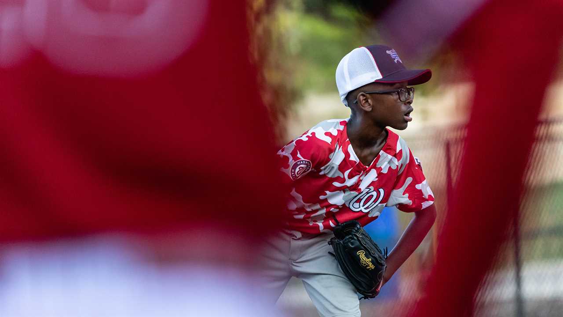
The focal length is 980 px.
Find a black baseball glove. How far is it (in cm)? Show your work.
Location: (359, 258)
Endpoints: (342, 223), (376, 295)
Size in the image = sqrt((376 - 342)^2 + (295 - 223)^2) = 80 px
Actual size ≈ 20.8 cm
Depth = focal length * actual size / size in the image = 980 * 20.8 / 80 = 254.8 cm
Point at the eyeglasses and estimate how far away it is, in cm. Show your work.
Location: (400, 91)
Endpoints: (353, 101), (414, 92)
Size in the image = sqrt((414 - 353)^2 + (101 - 92)^2) = 62 px
Actual size ≈ 16.3 cm
Depth = focal length * actual size / size in the image = 980 * 16.3 / 62 = 257.6 cm
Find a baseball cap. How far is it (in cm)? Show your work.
Location: (374, 68)
Endpoints: (336, 71), (429, 70)
Size in the image = sqrt((429 - 336)^2 + (71 - 70)^2) = 93 px
Actual size ≈ 25.0 cm
Depth = focal length * actual size / size in the image = 980 * 25.0 / 93 = 263.4 cm
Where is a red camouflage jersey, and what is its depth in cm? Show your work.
Location: (348, 178)
Endpoints: (284, 176), (427, 184)
Size in the image = sqrt((427 - 284)^2 + (184 - 176)^2) = 143 px
Actual size ≈ 38.5 cm
Depth = focal length * actual size / size in the image = 980 * 38.5 / 143 = 263.8 cm
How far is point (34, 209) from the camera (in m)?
1.510
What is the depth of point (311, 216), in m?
2.645
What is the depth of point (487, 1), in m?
2.324
